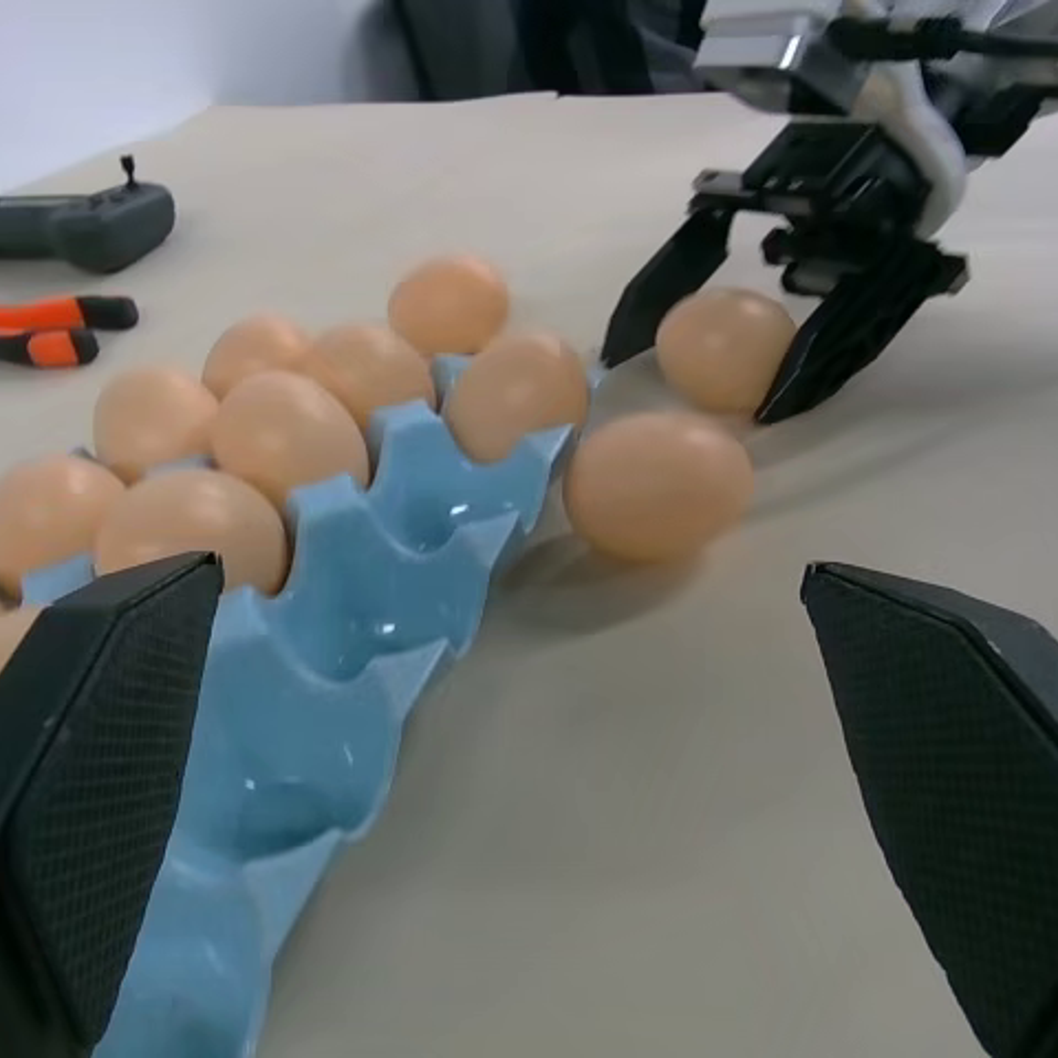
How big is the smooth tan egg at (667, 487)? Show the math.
Actual span ≈ 5.1 cm
Edge pixels: (565, 487), (752, 487)
Span in the image = 752 - 565 = 187 px
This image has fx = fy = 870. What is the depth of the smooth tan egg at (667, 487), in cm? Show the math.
Depth = focal length × actual span / span in the image = 870 × 5.1 / 187 = 23.7 cm
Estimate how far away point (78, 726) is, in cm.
6.5
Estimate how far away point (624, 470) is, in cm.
23.6
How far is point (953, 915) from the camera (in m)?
0.073
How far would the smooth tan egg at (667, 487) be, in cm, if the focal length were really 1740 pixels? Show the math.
Depth = focal length × actual span / span in the image = 1740 × 5.1 / 187 = 47.5 cm
